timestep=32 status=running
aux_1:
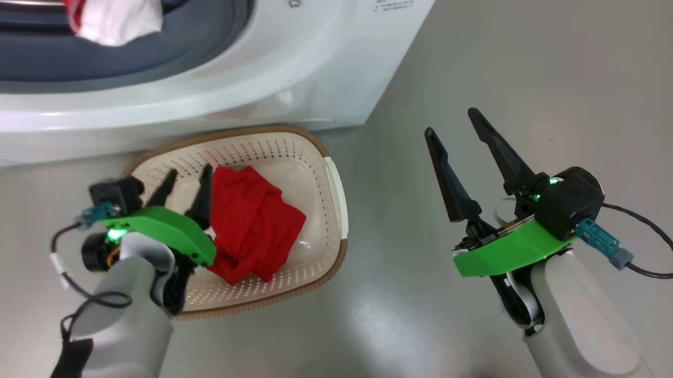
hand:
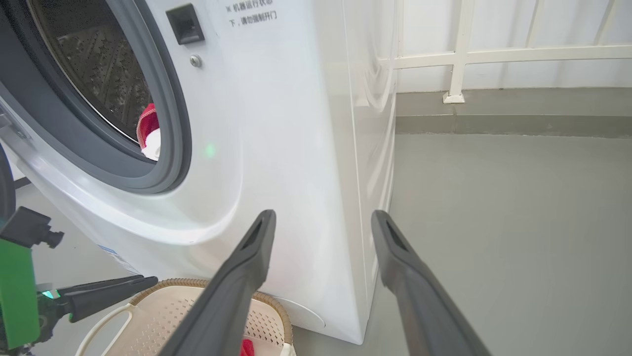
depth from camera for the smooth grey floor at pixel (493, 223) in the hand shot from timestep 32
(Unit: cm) Roughly 51.1 centimetres from the viewpoint.
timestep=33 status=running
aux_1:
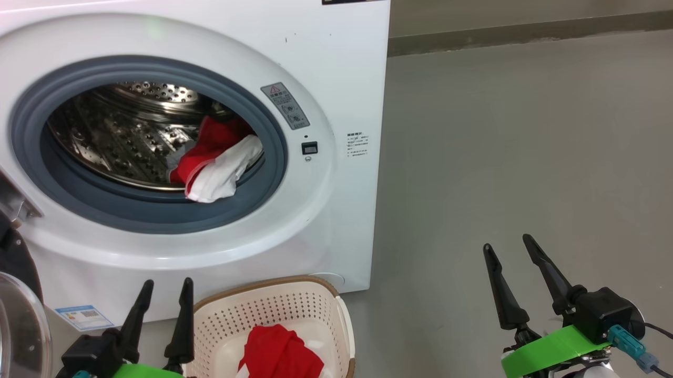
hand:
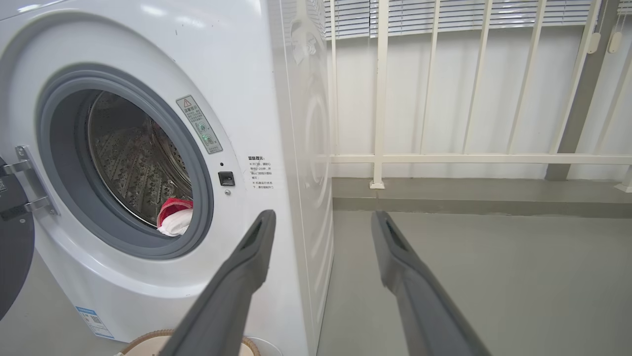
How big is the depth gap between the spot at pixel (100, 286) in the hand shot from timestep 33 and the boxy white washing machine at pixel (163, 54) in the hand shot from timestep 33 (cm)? Around 18.4 centimetres deeper.
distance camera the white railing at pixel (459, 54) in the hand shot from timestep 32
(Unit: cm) Roughly 73.3 centimetres.
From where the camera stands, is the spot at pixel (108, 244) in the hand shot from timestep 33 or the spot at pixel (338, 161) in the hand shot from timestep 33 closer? The spot at pixel (108, 244) in the hand shot from timestep 33, by the look of it.
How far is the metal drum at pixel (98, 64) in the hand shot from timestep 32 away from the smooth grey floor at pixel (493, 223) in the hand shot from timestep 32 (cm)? 84.1 centimetres
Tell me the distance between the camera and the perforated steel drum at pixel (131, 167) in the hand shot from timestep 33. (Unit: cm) About 63.4 centimetres from the camera.
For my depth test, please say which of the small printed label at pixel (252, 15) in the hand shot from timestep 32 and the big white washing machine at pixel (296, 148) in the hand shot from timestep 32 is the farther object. The big white washing machine.
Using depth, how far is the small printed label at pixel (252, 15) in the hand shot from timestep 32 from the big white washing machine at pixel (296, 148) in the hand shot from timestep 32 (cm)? roughly 7.6 centimetres
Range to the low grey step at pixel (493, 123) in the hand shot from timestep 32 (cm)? Estimated at 78.8 centimetres.
